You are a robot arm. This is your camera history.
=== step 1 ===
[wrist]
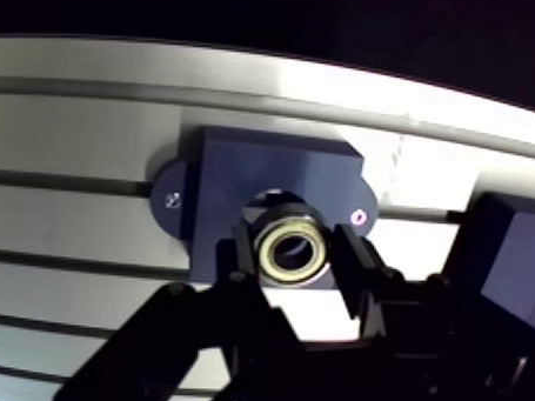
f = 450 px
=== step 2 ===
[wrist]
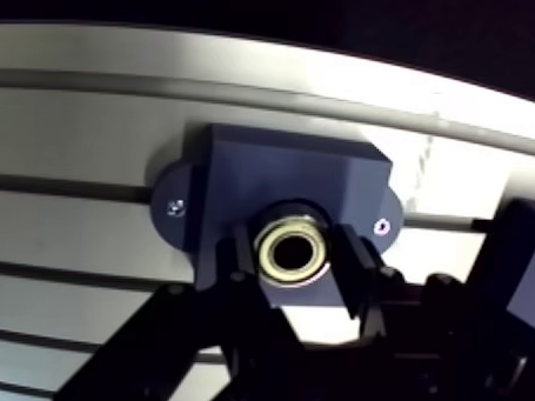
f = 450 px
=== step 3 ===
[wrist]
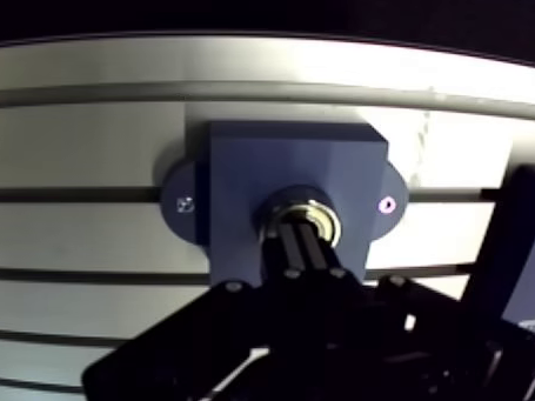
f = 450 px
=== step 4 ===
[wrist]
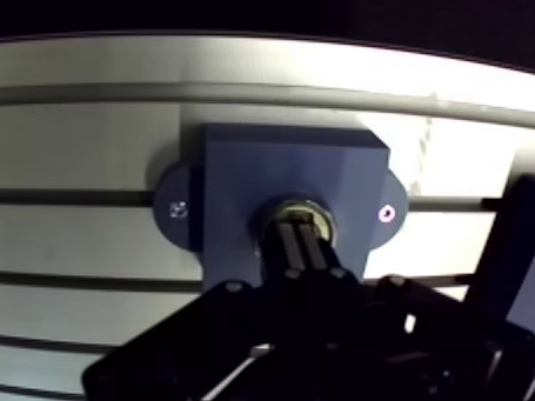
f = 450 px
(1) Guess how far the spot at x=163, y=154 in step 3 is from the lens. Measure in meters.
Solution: Approx. 0.200 metres.
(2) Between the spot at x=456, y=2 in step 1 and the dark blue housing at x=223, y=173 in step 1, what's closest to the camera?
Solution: The dark blue housing at x=223, y=173 in step 1.
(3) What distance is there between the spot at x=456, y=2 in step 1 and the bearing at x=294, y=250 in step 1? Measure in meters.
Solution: Approx. 1.101 metres.
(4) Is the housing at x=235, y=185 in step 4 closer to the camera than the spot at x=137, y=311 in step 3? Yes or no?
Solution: Yes.
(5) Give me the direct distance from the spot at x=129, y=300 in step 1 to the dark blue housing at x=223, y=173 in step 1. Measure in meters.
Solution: Approx. 0.105 metres.
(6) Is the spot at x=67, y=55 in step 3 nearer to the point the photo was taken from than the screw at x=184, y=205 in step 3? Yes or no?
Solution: Yes.
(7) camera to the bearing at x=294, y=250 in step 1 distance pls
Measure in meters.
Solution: Approx. 0.185 metres.
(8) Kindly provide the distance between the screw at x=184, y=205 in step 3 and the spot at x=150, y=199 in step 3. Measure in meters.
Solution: Approx. 0.021 metres.
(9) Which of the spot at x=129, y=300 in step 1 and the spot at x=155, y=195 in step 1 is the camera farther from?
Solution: The spot at x=129, y=300 in step 1.
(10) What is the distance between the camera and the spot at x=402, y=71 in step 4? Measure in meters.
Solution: Approx. 0.189 metres.
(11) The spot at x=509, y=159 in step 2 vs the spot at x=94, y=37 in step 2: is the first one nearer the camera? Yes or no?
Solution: No.
